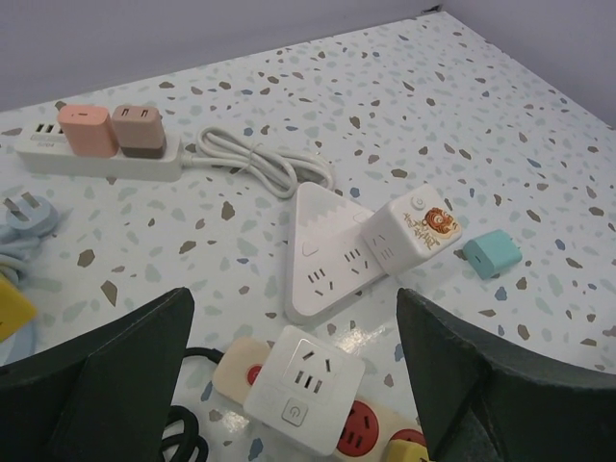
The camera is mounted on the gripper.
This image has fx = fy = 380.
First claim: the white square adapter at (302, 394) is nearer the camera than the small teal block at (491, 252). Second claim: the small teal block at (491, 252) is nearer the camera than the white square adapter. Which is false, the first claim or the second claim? the second claim
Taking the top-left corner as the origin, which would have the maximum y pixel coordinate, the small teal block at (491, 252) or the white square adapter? the white square adapter
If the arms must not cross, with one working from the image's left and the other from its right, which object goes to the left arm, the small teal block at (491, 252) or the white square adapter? the white square adapter
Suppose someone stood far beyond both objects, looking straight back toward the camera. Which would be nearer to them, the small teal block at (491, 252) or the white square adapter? the small teal block
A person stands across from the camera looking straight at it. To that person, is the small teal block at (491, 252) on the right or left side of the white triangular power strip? left
